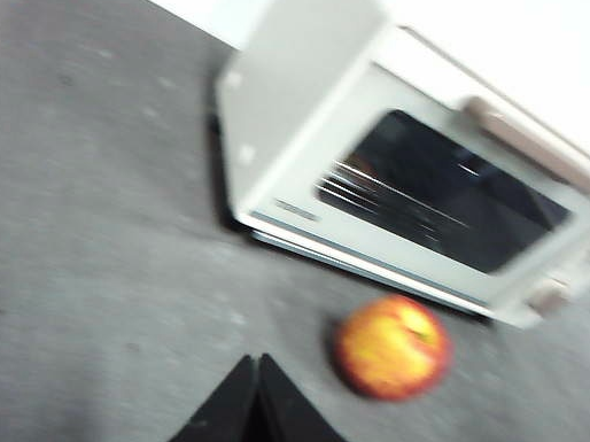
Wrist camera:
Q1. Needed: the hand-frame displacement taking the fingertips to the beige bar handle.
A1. right by 14.6 centimeters; up by 2.8 centimeters; forward by 22.8 centimeters

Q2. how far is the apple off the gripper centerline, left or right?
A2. right by 9.0 centimeters

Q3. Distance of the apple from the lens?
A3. 35.1 centimeters

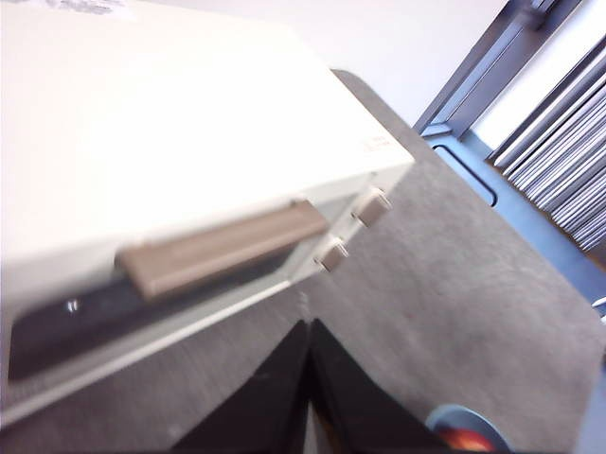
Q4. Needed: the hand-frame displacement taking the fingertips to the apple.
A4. right by 13.6 centimeters; down by 25.0 centimeters; forward by 19.8 centimeters

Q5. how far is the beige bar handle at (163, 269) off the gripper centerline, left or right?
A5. left by 7.1 centimeters

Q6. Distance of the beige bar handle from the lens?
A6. 20.7 centimeters

